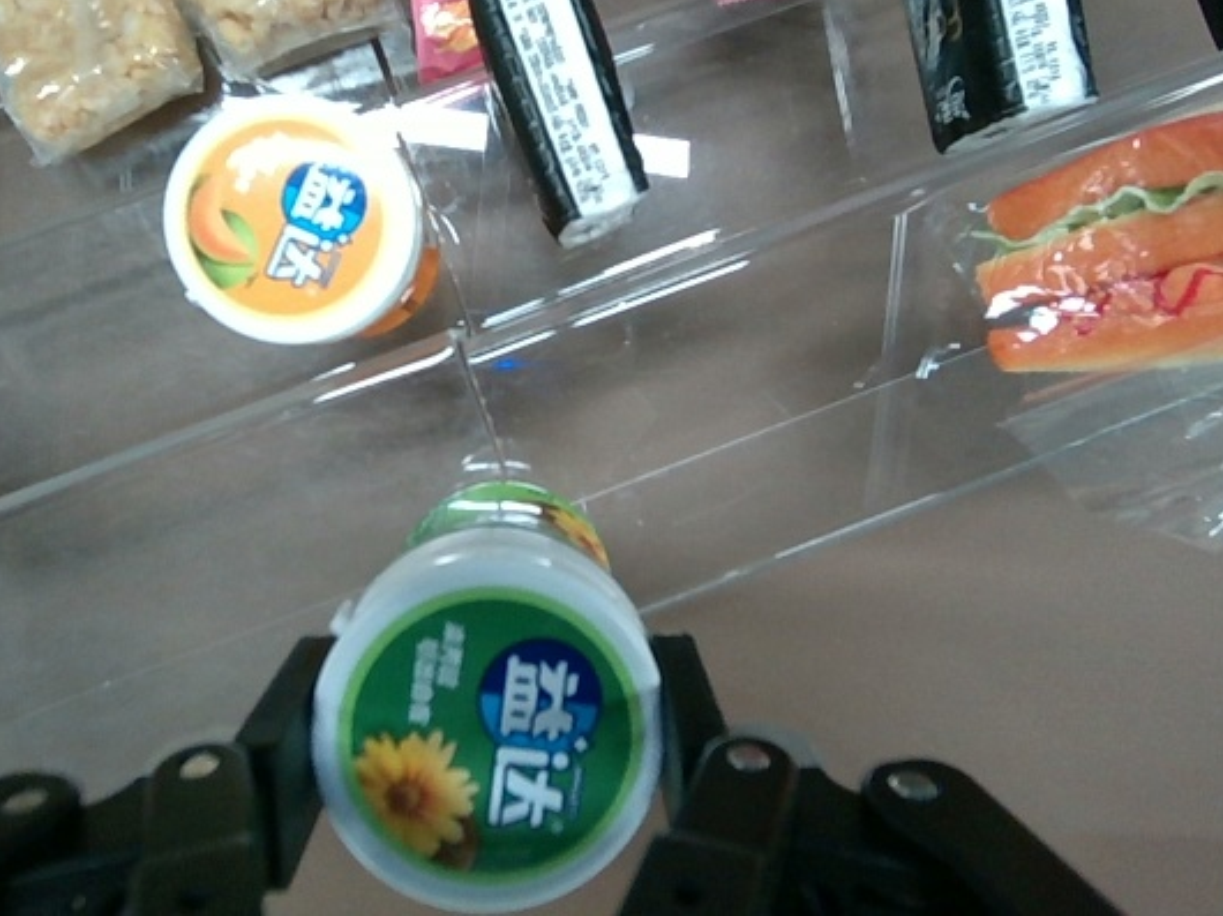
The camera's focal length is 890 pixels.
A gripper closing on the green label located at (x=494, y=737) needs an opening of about 4.4 cm.
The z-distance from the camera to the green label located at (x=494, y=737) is 13.2 cm.
